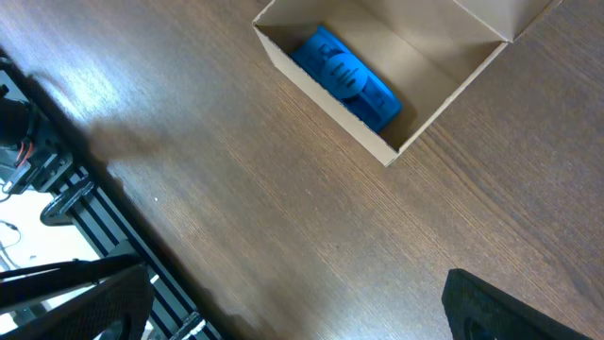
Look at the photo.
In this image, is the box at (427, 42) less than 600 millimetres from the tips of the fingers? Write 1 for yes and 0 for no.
1
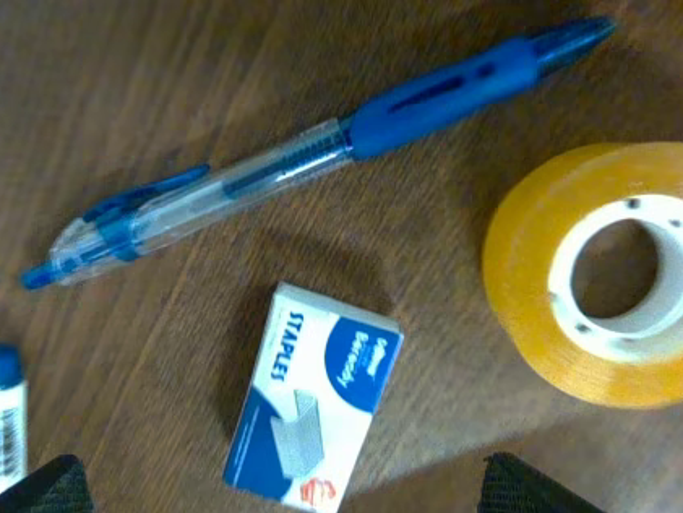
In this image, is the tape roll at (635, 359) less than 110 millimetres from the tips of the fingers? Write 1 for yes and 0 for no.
1
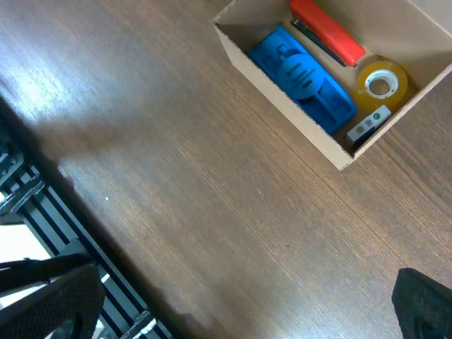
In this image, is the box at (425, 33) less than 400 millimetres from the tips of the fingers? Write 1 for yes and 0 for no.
1
